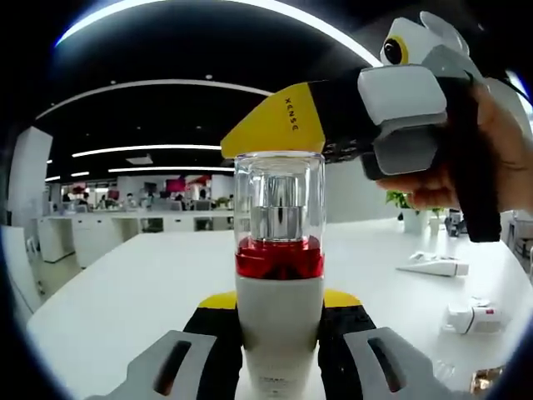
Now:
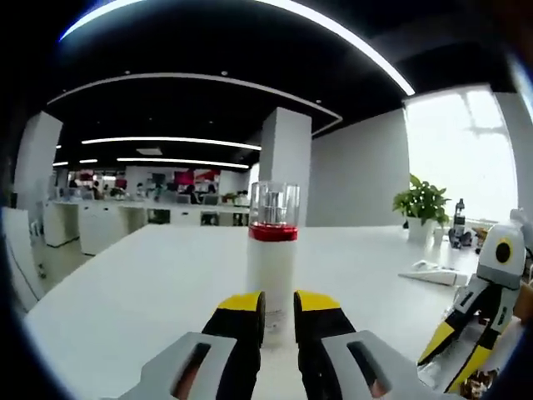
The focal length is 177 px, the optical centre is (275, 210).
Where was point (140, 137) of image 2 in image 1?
[129, 147]
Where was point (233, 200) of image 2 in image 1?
[226, 204]
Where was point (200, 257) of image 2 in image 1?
[188, 264]
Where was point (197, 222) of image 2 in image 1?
[191, 229]
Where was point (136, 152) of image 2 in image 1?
[126, 162]
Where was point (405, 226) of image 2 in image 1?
[400, 218]
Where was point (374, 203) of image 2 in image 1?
[367, 197]
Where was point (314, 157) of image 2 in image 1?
hidden
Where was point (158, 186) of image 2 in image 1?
[150, 195]
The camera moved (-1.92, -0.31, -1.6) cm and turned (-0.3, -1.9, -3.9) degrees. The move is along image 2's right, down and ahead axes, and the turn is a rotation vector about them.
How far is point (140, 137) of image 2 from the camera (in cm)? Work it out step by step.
Match in image 1: (129, 147)
Lens distortion: too large to triangulate
Depth by eye: about 340.5 cm
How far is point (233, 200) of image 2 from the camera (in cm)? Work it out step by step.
Match in image 1: (226, 204)
Lens distortion: small
With the camera's turn undone = (226, 204) rotated by (0.3, 1.9, 3.9) degrees = (233, 200)
Shift in x = 233 - 233 = 0 px, too small to triangulate
Depth by eye: about 497.6 cm
